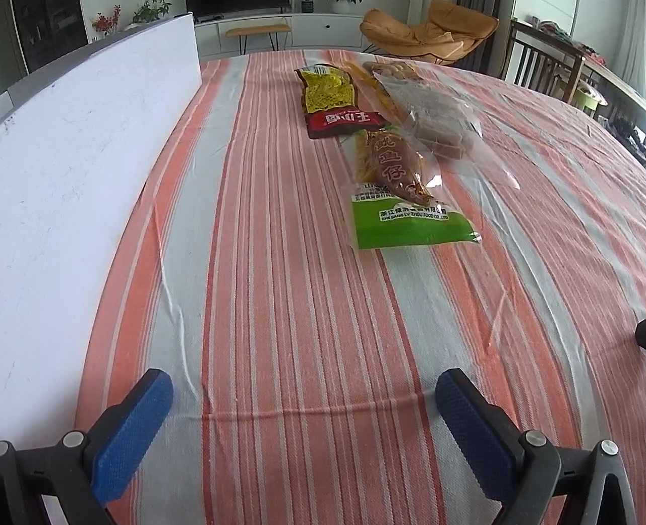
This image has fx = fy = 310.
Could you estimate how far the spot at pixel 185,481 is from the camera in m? roughly 0.083 meters
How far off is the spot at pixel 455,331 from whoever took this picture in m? roughly 0.129 meters
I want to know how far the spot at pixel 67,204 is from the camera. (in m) roughly 0.108 meters
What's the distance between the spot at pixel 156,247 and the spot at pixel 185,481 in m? roughly 0.119 meters
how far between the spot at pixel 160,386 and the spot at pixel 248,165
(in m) roughly 0.154 meters
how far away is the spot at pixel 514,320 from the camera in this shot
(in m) roughly 0.133 meters
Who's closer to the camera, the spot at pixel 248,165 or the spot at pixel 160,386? the spot at pixel 160,386
